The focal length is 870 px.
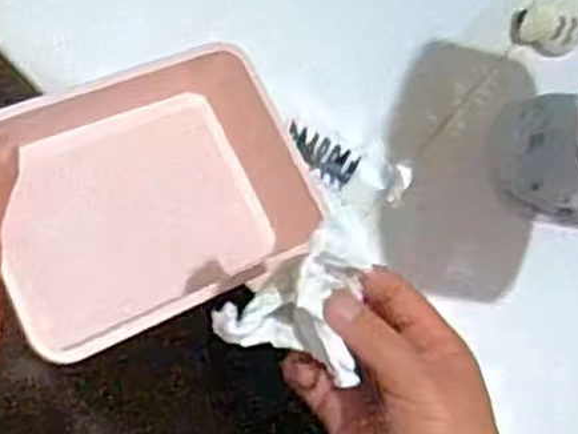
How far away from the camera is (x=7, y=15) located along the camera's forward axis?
0.595 meters

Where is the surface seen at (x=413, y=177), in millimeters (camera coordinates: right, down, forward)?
(86, -29, 649)

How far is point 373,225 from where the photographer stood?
625mm

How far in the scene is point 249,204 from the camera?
0.582 metres

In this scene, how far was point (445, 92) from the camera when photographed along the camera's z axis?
2.120 ft

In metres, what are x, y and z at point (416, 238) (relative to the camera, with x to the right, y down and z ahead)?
(0.087, 0.014, 0.651)

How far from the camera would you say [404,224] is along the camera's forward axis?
65.0 centimetres

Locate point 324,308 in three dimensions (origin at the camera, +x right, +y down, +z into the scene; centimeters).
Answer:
(1.5, 4.2, 42.6)

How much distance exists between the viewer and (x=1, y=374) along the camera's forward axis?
42.3 centimetres

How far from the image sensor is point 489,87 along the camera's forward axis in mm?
646

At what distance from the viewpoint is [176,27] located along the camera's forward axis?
0.631 m

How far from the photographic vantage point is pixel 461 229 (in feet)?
2.145
